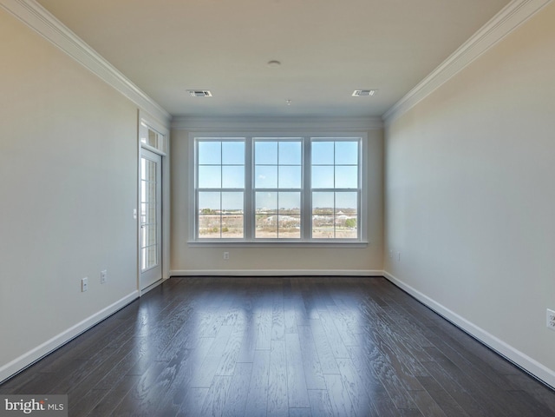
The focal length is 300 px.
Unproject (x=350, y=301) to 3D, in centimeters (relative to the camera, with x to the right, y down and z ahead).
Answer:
(90, 114, 373)

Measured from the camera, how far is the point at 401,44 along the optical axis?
2758 millimetres

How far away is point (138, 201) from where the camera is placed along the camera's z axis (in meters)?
3.91

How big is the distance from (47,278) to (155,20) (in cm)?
220

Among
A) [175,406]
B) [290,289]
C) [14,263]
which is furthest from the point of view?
[290,289]

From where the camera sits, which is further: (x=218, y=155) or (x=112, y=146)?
(x=218, y=155)

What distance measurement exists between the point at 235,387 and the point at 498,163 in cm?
259

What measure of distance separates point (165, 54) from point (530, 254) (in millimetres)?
3473

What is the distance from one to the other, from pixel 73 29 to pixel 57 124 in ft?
2.63

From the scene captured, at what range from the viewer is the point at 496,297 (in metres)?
2.46

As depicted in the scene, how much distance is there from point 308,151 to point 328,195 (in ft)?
2.65

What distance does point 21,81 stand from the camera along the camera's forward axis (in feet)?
7.07

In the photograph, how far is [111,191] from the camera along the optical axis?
3.31 meters

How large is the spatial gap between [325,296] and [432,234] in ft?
4.90

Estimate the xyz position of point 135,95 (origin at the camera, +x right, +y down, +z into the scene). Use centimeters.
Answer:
(-177, -142, 380)

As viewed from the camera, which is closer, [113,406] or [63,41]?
[113,406]

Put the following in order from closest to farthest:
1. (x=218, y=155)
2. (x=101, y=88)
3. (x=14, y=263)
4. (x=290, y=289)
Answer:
(x=14, y=263)
(x=101, y=88)
(x=290, y=289)
(x=218, y=155)

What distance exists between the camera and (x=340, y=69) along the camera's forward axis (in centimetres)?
325

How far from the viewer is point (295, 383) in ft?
6.57

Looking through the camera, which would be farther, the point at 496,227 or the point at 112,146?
the point at 112,146

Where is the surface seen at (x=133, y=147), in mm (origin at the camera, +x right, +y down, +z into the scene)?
(-1806, -765, 3799)

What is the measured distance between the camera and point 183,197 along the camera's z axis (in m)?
5.00

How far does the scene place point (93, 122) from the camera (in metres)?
2.99
